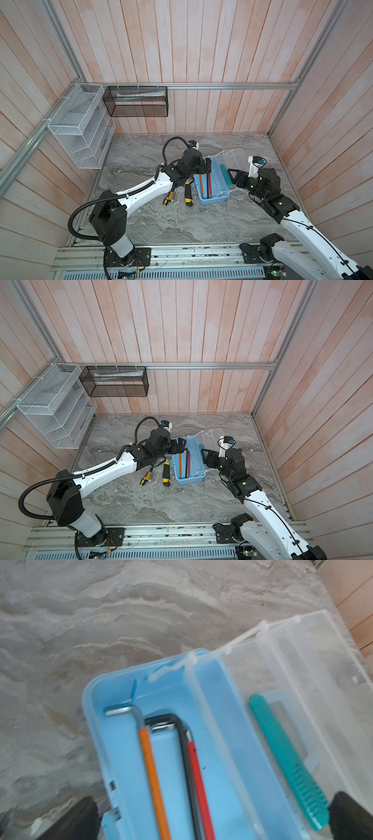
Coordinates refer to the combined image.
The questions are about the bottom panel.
Align with the orange hex key @ 153,777: left or right?

Left

Along the direction of approach, how far does the orange hex key @ 153,777 lie ahead of the tips (cm)? No need to be exact.

13 centimeters

